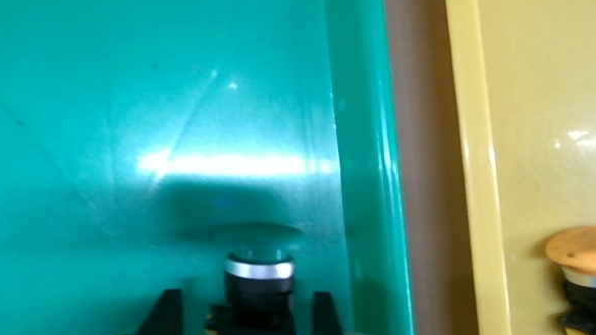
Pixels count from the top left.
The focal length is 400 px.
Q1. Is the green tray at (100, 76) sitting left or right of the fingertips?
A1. Left

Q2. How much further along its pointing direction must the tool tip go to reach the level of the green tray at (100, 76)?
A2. About 1.2 inches

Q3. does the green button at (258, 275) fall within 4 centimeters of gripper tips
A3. Yes

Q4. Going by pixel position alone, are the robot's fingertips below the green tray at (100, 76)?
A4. Yes

